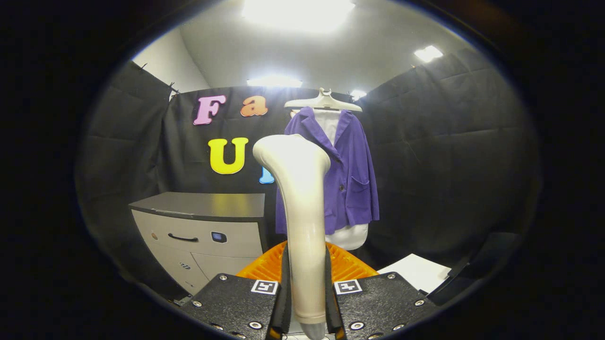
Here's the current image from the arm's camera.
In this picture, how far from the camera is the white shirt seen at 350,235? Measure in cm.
Maybe 63.4 centimetres.

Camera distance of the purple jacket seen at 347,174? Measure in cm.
Estimated at 62.7 centimetres.

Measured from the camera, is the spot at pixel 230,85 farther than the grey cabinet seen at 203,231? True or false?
True.

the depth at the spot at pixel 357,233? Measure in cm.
63.9 centimetres, roughly.

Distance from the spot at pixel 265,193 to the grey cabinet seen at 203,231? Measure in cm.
It comes to 79.5 centimetres.

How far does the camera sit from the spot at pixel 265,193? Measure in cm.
Depth: 114.6 centimetres.

